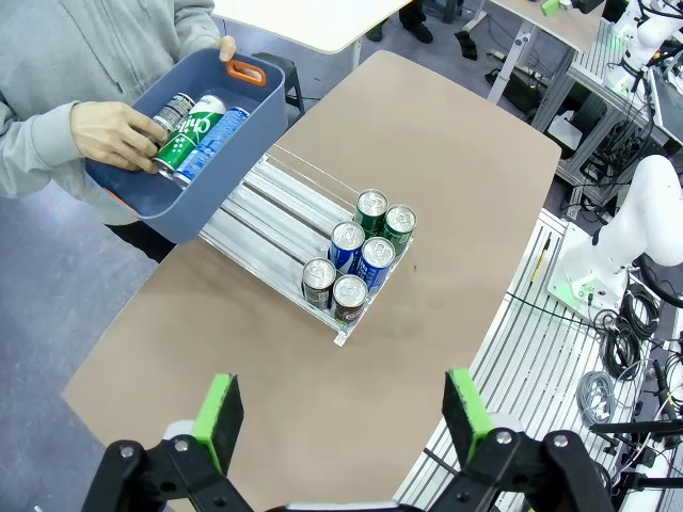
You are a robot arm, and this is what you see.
Report the depth value at the surface at x=94, y=237.
A: 2.72 m
B: 1.65 m
B
does the surface at x=409, y=20 sit closer to the lens than the surface at x=54, y=309 does
A: Yes
B: No
B
How far away from the viewer does the surface at x=351, y=21 sit?
A: 1.07 m
B: 2.19 m
A
What's the camera depth reading for the surface at x=478, y=283?
A: 0.34 m
B: 0.73 m
C: 1.60 m
B
Camera-to-surface at x=552, y=56 range?
A: 5.03 m
B: 2.61 m
B
